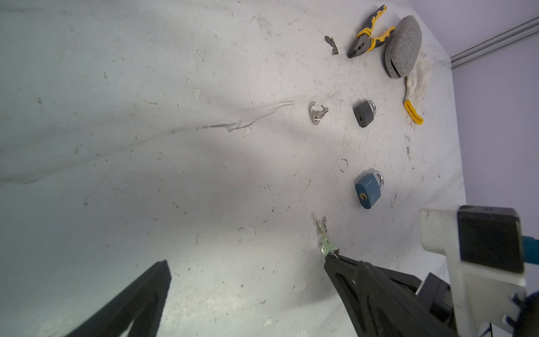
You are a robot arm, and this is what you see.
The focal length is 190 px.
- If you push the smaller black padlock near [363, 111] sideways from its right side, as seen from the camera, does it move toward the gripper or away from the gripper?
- toward the gripper
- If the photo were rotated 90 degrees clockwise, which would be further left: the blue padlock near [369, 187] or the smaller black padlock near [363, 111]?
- the blue padlock
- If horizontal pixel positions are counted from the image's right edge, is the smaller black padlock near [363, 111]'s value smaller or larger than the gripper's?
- smaller
